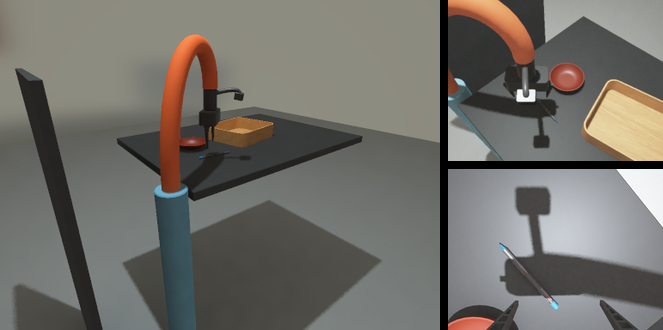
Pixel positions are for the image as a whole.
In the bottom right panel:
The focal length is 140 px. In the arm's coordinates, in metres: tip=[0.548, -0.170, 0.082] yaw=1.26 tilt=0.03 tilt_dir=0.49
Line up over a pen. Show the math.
Pen: pixel (529, 276)
Spot straight below the gripper: (556, 282)
Error right in the image ~ -0.042 m
Error up in the image ~ 0.014 m
Image right, in the arm's axes = (cos(yaw), sin(yaw)) = (cos(1.26), sin(1.26)) = (0.306, 0.952)
Image up, in the arm's axes = (-sin(yaw), cos(yaw)) = (-0.952, 0.306)
Move = error right * image right + error up * image up = -0.042 * (0.306, 0.952) + 0.014 * (-0.952, 0.306) = (-0.026, -0.036) m
Goal = tip + move = (0.548, -0.170) + (-0.026, -0.036) = (0.522, -0.206) m
Distance to move = sqrt((-0.026)**2 + (-0.036)**2) = 0.044 m
Lined up to begin with (within 0.02 m)? 0.044 >= 0.02, so no
